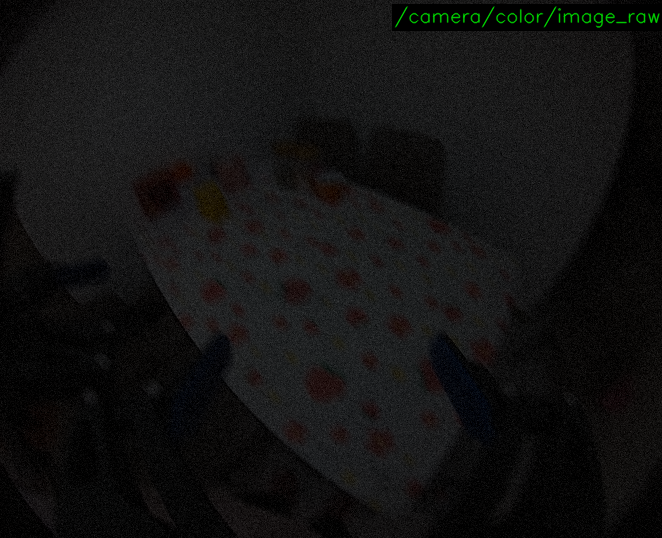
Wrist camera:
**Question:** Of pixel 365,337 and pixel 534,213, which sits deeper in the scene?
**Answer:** Pixel 534,213.

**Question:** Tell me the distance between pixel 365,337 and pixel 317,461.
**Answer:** 0.275 m.

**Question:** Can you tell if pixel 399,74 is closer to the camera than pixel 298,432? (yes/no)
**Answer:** No.

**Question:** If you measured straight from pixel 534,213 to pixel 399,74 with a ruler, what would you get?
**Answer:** 0.940 m.

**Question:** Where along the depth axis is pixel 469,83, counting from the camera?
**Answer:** 0.768 m.

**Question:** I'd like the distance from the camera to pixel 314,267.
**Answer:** 0.668 m.

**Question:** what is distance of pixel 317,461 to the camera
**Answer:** 0.345 m.

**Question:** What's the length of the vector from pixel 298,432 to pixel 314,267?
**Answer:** 0.411 m.

